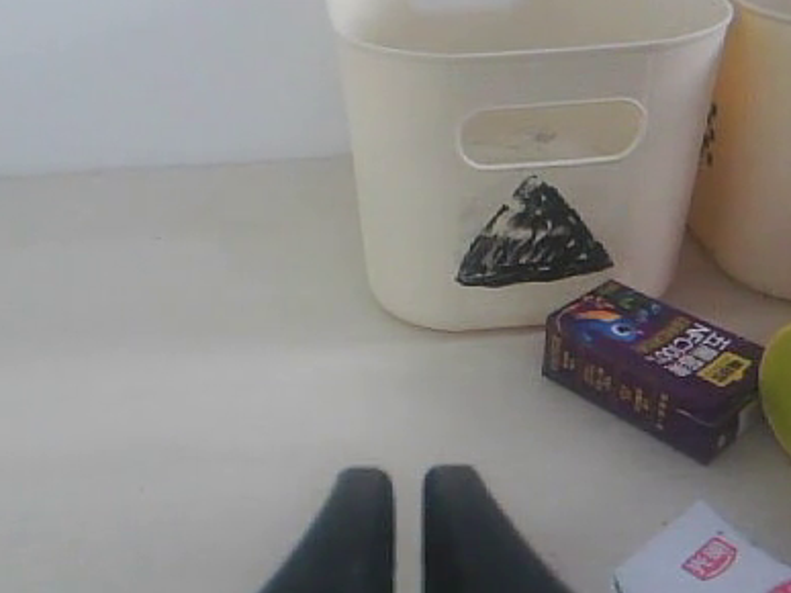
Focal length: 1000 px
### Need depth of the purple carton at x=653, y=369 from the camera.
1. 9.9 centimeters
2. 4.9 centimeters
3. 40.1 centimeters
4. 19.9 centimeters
3

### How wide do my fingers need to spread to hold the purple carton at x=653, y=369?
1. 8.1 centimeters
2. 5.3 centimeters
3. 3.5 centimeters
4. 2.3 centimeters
2

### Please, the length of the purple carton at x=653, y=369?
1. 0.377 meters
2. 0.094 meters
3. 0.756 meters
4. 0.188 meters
2

